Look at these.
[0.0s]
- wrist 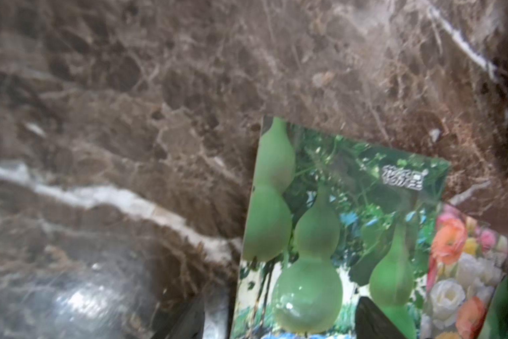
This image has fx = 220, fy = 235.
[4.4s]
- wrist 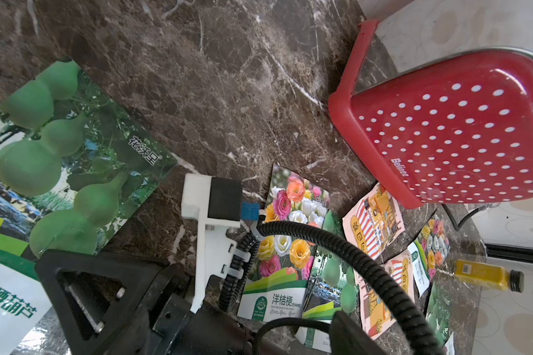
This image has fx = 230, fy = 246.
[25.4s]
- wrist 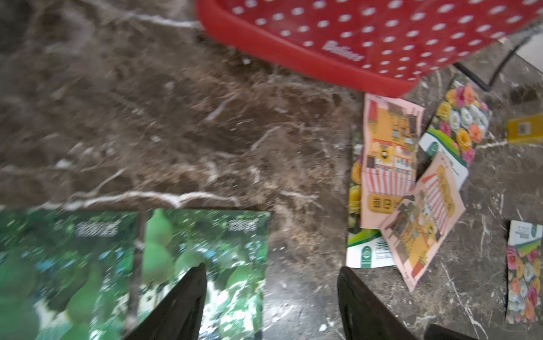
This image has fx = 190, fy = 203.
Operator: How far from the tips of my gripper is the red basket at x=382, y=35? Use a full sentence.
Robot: The red basket at x=382, y=35 is located 19.9 cm from the end effector's fingertips.
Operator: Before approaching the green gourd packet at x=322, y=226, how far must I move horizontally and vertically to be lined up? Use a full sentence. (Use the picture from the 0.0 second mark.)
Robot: Before approaching the green gourd packet at x=322, y=226, the arm must first move 2.4 cm right and 1.7 cm up.
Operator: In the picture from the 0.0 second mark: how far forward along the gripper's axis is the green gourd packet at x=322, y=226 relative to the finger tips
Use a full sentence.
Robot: The forward offset of the green gourd packet at x=322, y=226 from the gripper's fingertips along the tool axis is 3.2 cm.
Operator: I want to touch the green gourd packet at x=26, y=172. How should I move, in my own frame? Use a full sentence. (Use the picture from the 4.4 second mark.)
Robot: The gripper-frame move from the fingertips to the green gourd packet at x=26, y=172 is 15.2 cm left, 2.5 cm up and 9.5 cm forward.
